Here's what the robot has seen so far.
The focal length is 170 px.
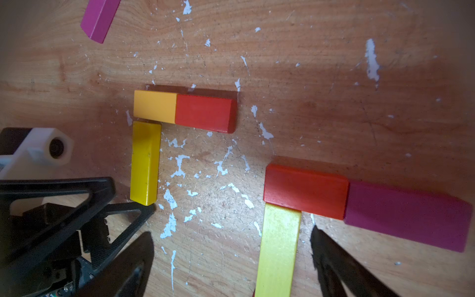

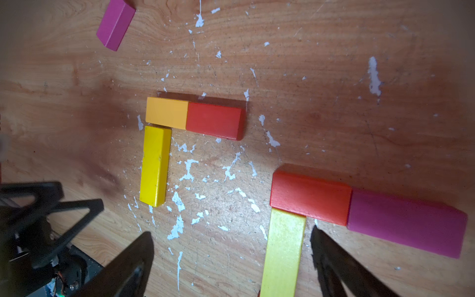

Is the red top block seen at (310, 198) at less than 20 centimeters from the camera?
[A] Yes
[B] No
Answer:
A
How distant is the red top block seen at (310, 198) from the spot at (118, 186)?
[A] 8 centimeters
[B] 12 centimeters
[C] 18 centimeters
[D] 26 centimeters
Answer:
D
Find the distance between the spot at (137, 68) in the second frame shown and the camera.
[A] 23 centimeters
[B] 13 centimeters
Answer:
A
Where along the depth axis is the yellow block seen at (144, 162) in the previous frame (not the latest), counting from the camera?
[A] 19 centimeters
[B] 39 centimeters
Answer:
A
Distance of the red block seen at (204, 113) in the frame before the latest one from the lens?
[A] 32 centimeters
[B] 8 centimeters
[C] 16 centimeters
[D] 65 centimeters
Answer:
C
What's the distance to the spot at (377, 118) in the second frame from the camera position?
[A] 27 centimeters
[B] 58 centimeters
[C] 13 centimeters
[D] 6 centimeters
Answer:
C
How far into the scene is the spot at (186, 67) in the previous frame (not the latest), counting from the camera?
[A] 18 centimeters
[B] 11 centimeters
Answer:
A
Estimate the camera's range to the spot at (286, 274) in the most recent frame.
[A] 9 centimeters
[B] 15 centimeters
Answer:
B
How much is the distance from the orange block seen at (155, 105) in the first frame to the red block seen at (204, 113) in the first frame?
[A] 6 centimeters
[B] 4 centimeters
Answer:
A
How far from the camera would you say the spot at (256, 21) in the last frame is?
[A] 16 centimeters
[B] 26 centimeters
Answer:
A
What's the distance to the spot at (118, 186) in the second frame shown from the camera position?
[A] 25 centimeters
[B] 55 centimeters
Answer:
A
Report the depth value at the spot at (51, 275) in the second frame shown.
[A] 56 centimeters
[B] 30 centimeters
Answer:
B
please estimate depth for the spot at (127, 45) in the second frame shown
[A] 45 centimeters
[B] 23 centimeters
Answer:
B
